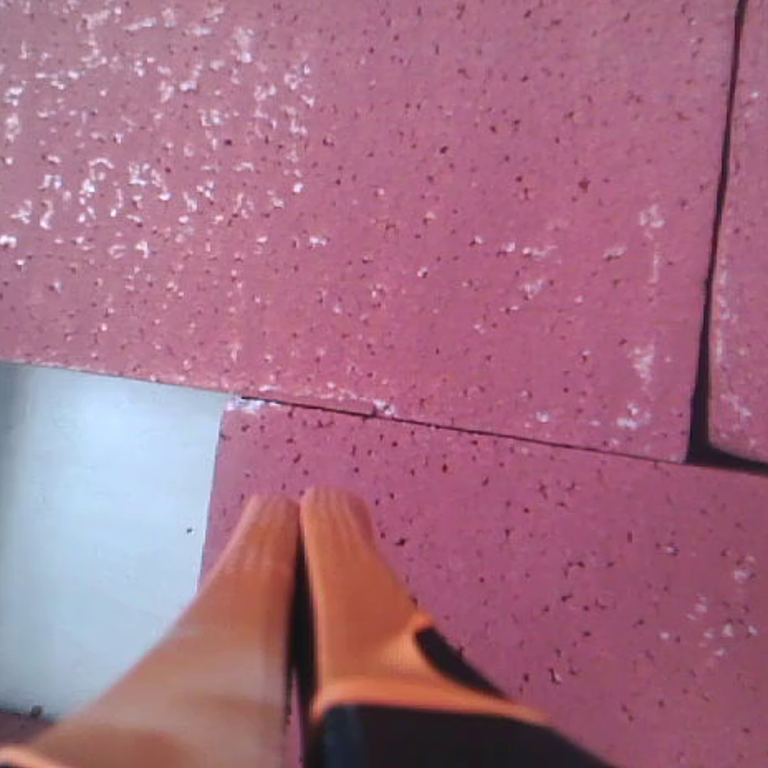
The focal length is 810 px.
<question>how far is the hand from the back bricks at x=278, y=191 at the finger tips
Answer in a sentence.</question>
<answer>From the end effector fingertips to the back bricks at x=278, y=191 it is 4.6 in.</answer>
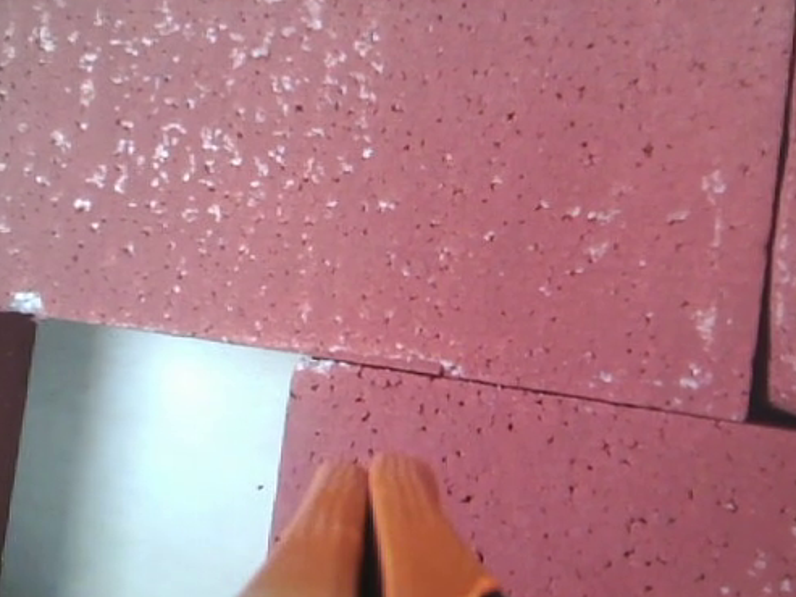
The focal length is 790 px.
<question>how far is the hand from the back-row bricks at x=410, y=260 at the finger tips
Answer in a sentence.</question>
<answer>From the end effector fingertips to the back-row bricks at x=410, y=260 it is 3.8 in.</answer>
